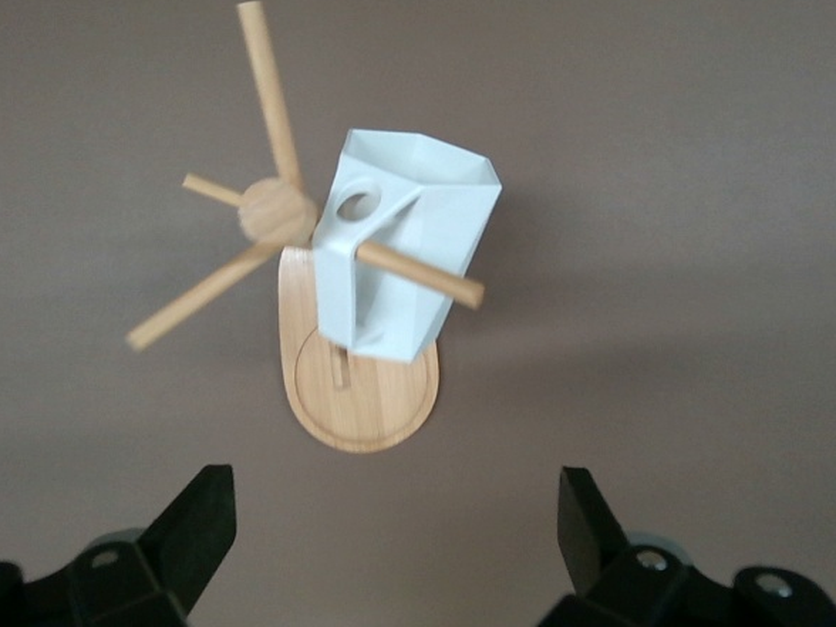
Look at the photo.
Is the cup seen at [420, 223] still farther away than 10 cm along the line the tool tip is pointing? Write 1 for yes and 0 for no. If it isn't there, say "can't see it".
0
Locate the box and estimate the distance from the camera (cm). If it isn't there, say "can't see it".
can't see it
